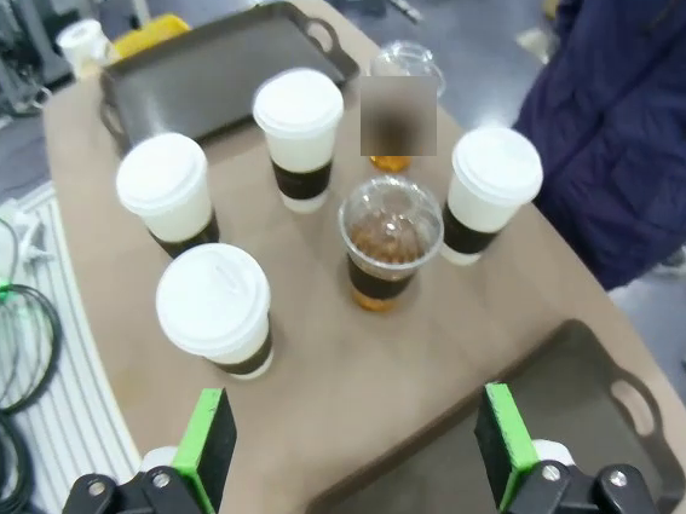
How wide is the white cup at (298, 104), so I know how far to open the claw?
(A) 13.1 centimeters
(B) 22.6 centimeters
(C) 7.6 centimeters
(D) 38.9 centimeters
C
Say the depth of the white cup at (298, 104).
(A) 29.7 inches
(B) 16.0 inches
B
